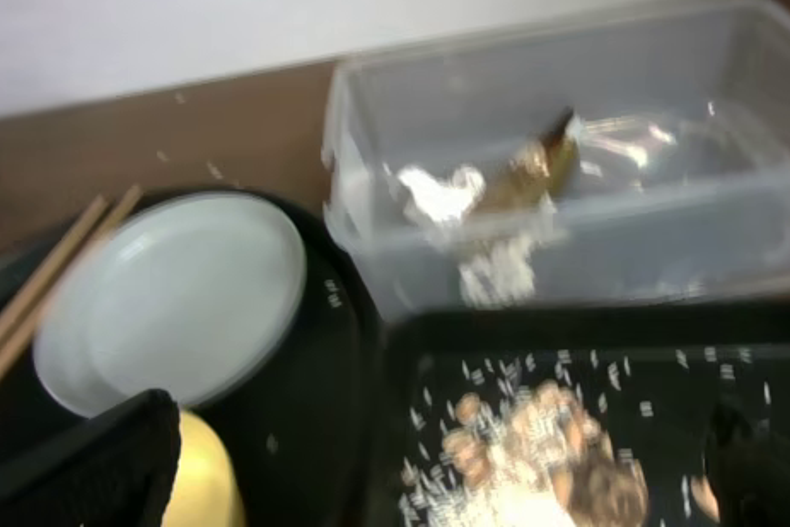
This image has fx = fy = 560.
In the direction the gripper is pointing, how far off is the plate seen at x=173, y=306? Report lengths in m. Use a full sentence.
The along-axis distance from the fingertips to the plate seen at x=173, y=306 works out to 0.257 m.

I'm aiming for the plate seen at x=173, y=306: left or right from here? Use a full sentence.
With the gripper as reference, the plate seen at x=173, y=306 sits to the left.

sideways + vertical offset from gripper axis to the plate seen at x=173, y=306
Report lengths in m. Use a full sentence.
The alignment correction needed for the plate seen at x=173, y=306 in the gripper's own frame is 0.190 m left and 0.148 m down.

